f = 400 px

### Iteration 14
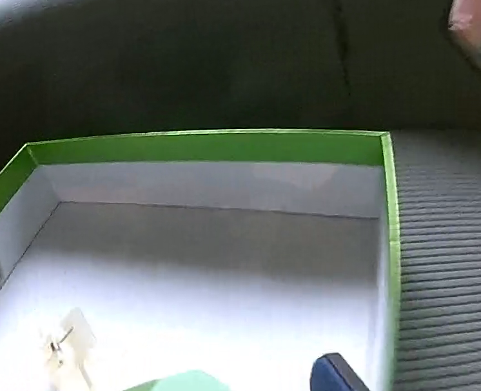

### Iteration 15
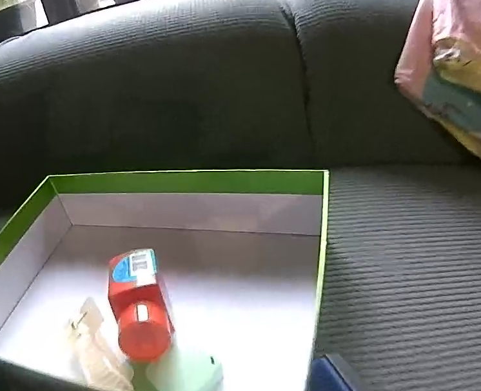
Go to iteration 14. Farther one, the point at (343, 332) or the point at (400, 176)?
point at (400, 176)
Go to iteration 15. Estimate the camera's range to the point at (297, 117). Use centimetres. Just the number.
49.1
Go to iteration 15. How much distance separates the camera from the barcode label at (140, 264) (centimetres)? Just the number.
27.8
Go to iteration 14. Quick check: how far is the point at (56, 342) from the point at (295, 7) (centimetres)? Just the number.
36.4
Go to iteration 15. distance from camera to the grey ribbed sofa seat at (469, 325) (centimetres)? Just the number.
26.5
